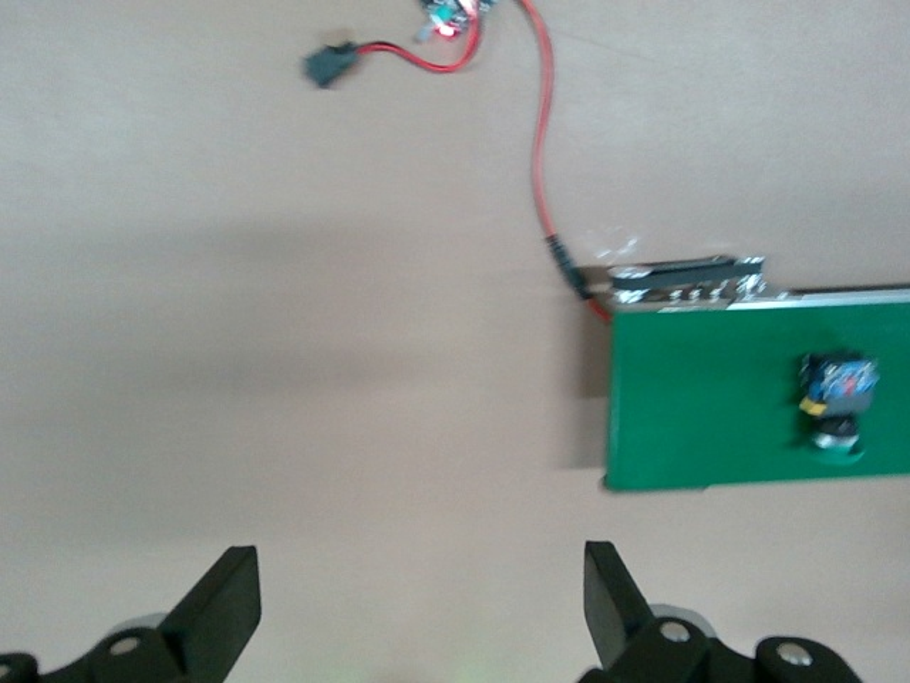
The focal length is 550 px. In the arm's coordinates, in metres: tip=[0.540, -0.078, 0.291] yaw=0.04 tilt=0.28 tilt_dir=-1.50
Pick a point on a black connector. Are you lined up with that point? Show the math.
Black connector: at (333, 60)
Going straight down, the gripper lands at: (443, 290)
Offset right in the image ≈ -0.071 m
Offset up in the image ≈ 0.168 m
Image right, in the arm's axes = (cos(yaw), sin(yaw)) = (cos(0.04), sin(0.04)) = (0.999, 0.040)
Image up, in the arm's axes = (-sin(yaw), cos(yaw)) = (-0.040, 0.999)
Move = offset right × image right + offset up × image up = -0.071 × (0.999, 0.040) + 0.168 × (-0.040, 0.999) = (-0.078, 0.165) m
Goal = tip + move = (0.540, -0.078) + (-0.078, 0.165) = (0.462, 0.087) m
Distance to move = √((-0.078)² + 0.165²) = 0.183 m
Lined up (within 0.02 m)? 0.183 ≥ 0.02, so no
